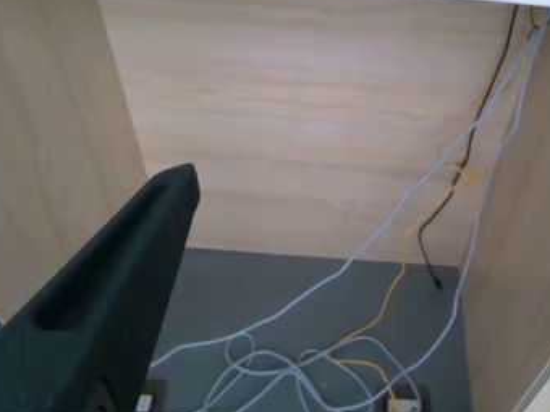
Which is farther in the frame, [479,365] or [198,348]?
[198,348]

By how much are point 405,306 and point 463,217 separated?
25.3 cm

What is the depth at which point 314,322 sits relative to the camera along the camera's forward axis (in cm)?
127.1

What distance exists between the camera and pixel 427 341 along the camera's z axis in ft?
3.993

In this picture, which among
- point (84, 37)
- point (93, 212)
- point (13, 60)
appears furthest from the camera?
point (93, 212)

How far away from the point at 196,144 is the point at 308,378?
1.802 feet

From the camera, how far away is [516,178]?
3.059 feet

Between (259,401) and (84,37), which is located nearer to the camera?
(84,37)

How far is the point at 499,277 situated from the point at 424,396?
1.058 feet

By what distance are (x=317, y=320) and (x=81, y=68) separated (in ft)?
2.336

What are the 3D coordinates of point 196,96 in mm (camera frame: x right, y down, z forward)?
(-146, -210, 1090)

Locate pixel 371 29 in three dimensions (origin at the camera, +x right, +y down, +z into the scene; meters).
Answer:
(0.164, -0.300, 0.925)

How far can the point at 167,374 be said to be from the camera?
4.020 ft

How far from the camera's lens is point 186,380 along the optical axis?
121.3cm

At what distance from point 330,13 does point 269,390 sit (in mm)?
766

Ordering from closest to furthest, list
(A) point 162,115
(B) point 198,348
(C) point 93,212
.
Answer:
(C) point 93,212 < (A) point 162,115 < (B) point 198,348

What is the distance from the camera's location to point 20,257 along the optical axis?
85.9 centimetres

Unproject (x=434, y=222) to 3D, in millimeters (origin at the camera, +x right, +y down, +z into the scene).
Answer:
(366, 39, 1233)

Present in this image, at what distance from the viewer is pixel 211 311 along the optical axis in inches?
51.59

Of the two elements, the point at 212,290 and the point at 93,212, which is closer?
the point at 93,212

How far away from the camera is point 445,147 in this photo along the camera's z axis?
1.078 metres

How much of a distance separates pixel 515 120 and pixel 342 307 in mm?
588

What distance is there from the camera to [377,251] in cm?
133.9
